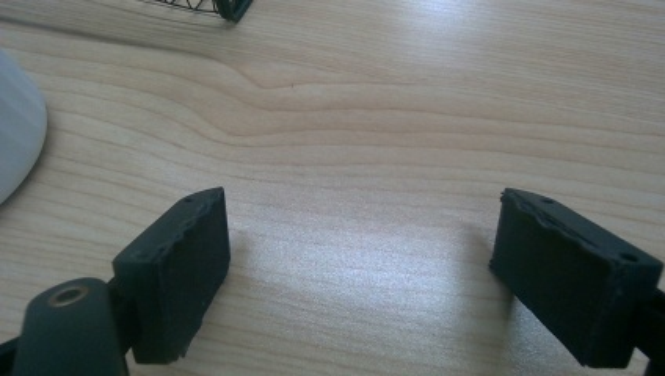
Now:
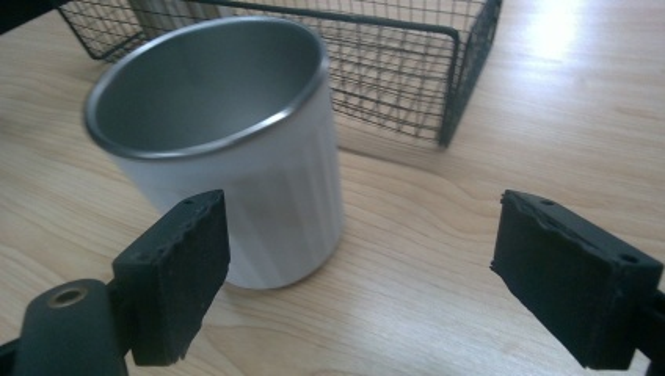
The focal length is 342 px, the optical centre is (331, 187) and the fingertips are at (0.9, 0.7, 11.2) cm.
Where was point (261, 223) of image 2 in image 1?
out of view
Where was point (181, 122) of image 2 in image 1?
out of view
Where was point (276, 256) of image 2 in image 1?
out of view
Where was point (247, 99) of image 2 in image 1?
out of view
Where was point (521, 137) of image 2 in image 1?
[338, 3]
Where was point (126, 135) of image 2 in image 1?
out of view
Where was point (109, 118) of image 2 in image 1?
out of view
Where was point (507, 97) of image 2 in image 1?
out of view
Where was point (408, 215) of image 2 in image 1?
[161, 120]
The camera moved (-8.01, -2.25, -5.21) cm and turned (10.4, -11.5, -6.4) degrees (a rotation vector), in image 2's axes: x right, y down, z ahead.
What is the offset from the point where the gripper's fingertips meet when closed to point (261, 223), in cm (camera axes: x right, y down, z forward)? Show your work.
Same point in image 1: out of view, so can't triangulate
Depth by eye ≈ 12.3 cm
Right of the camera = (x - centre x) × depth / focal length = (261 - 331) × 12.3 / 342 = -2.5 cm
Down from the camera = (y - centre y) × depth / focal length = (223 - 187) × 12.3 / 342 = 1.3 cm
Offset = (right, down, depth) - fingertips = (-2.5, 1.3, 12.3) - (0.9, 0.7, 11.2) = (-3.4, 0.6, 1.1) cm
Is that point where the fingertips would close? maybe
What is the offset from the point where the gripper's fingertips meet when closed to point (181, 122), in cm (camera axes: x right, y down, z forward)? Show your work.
Same point in image 1: out of view, so can't triangulate
Depth by eye ≈ 15.8 cm
Right of the camera = (x - centre x) × depth / focal length = (181 - 331) × 15.8 / 342 = -6.9 cm
Down from the camera = (y - centre y) × depth / focal length = (122 - 187) × 15.8 / 342 = -3.0 cm
Offset = (right, down, depth) - fingertips = (-6.9, -3.0, 15.8) - (0.9, 0.7, 11.2) = (-7.8, -3.7, 4.6) cm
Is that point where the fingertips would close? no
